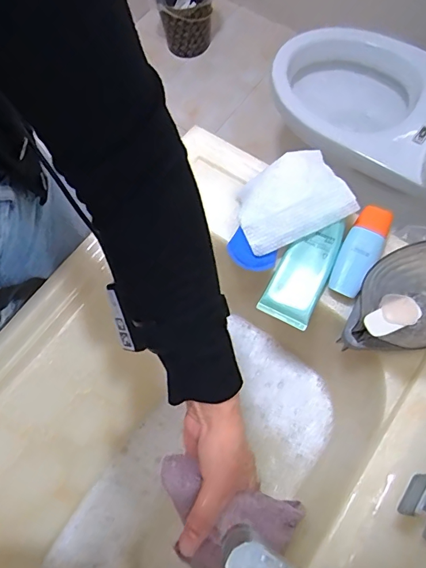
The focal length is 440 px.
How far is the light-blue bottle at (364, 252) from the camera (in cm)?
49.5
